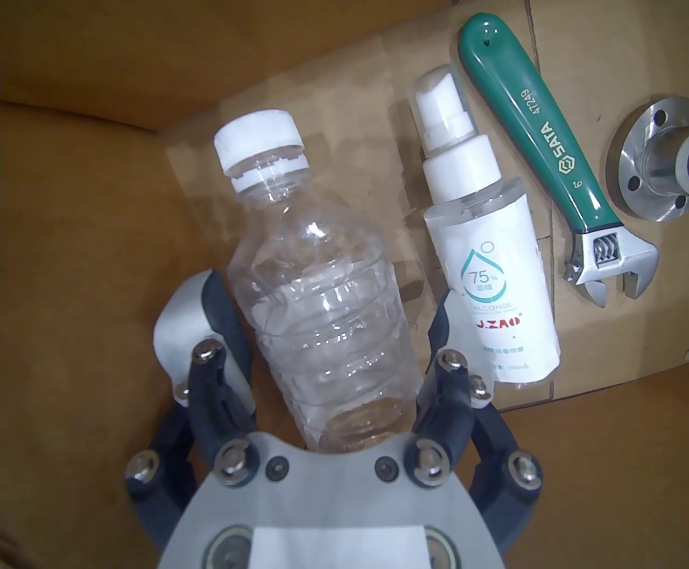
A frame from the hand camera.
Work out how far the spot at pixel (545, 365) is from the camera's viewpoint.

0.121 meters

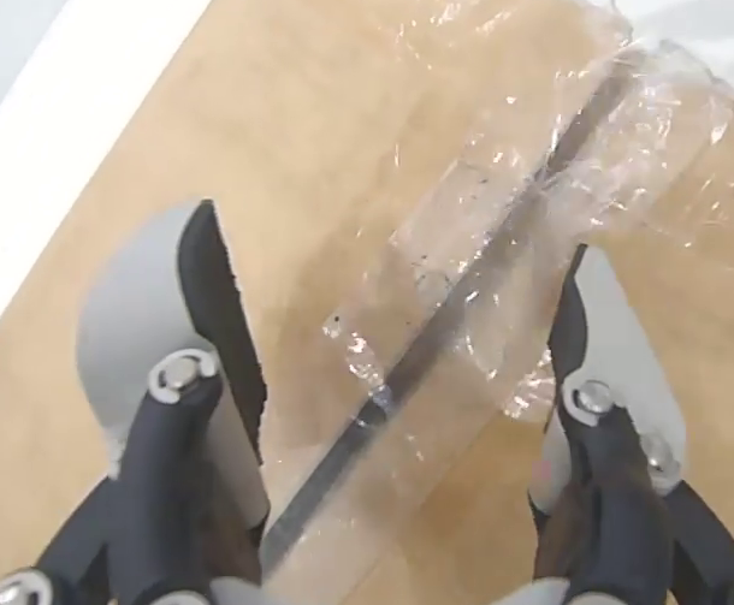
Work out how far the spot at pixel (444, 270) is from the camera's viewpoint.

0.142 meters

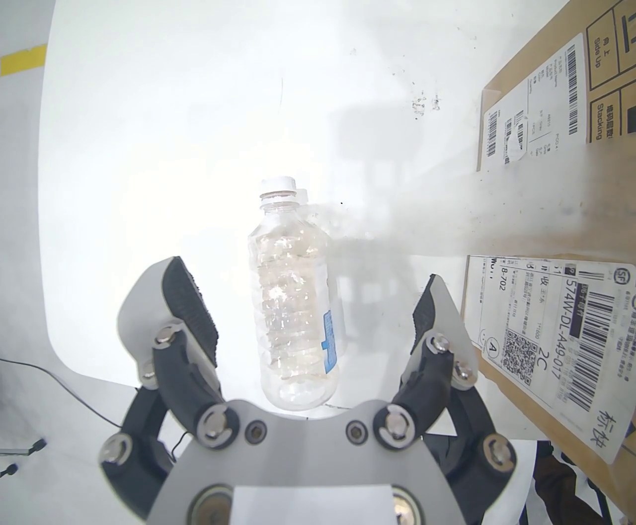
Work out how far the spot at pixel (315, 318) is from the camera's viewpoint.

0.172 meters

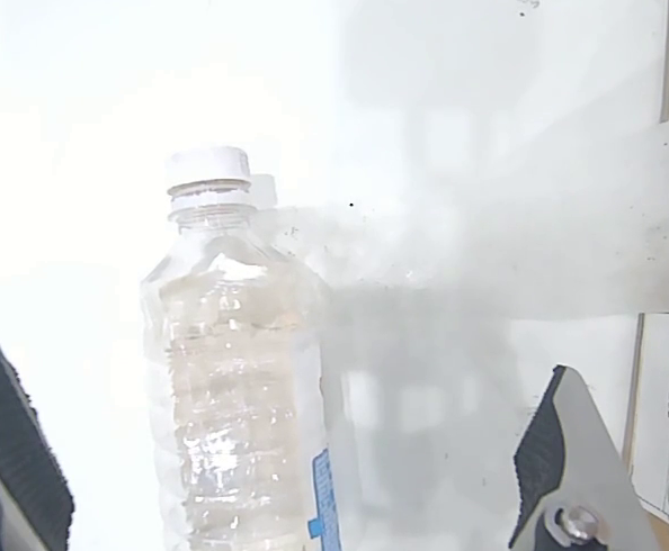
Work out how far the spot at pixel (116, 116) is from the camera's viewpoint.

0.226 meters

